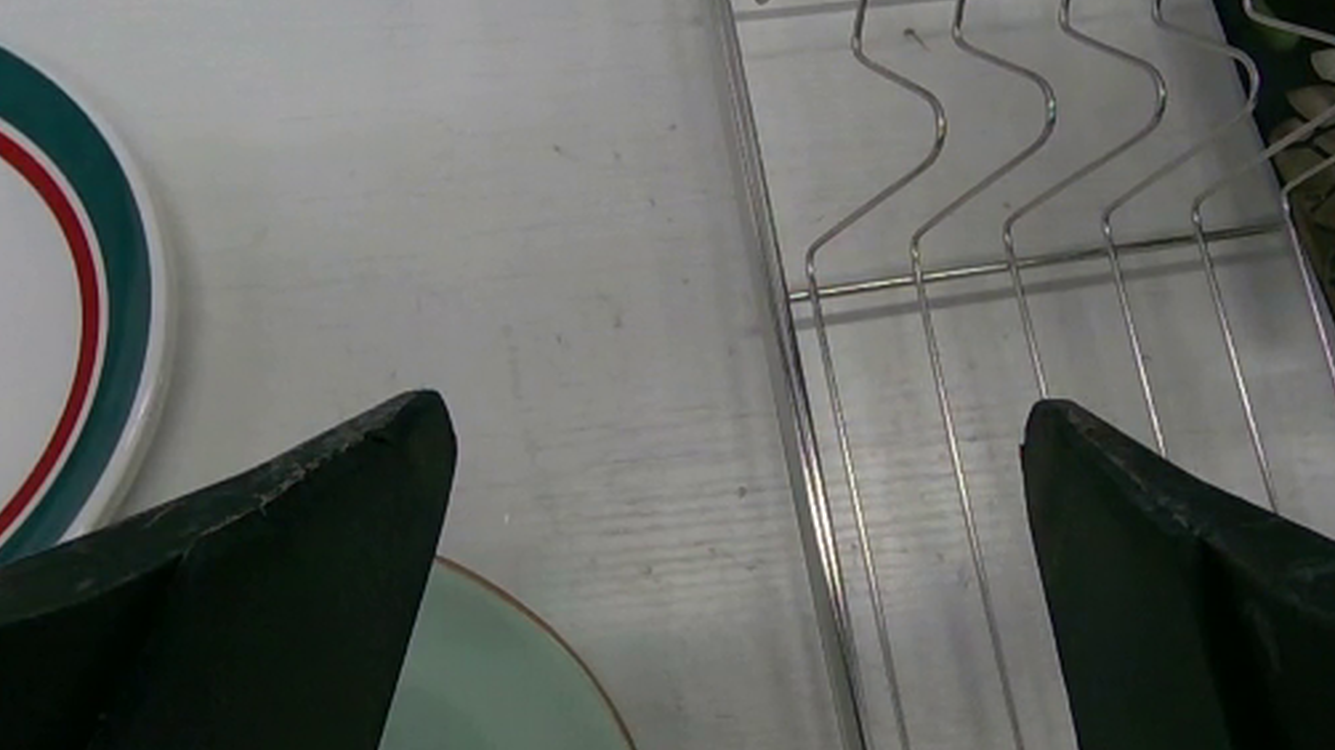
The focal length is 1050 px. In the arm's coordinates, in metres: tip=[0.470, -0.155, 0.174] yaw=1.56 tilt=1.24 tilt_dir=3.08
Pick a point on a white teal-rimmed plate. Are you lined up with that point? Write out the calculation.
White teal-rimmed plate: at (54, 291)
Spot straight below the gripper: (683, 551)
Gap right in the image ≈ -0.178 m
Gap up in the image ≈ 0.065 m
Image right, in the arm's axes = (cos(yaw), sin(yaw)) = (cos(1.56), sin(1.56)) = (0.011, 1.000)
Image up, in the arm's axes = (-sin(yaw), cos(yaw)) = (-1.000, 0.011)
Move = gap right * image right + gap up * image up = -0.178 * (0.011, 1.000) + 0.065 * (-1.000, 0.011) = (-0.067, -0.177) m
Goal = tip + move = (0.470, -0.155) + (-0.067, -0.177) = (0.403, -0.332) m
Length of the move = sqrt((-0.067)^2 + (-0.177)^2) = 0.189 m
Lined up (within 0.02 m)? 0.189 >= 0.02, so no
